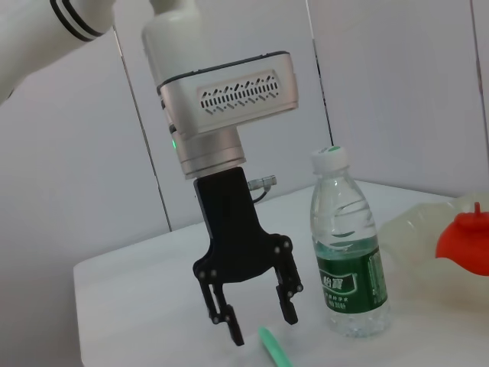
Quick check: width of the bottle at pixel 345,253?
approx. 0.059m
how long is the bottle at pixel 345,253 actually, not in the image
approx. 0.177m
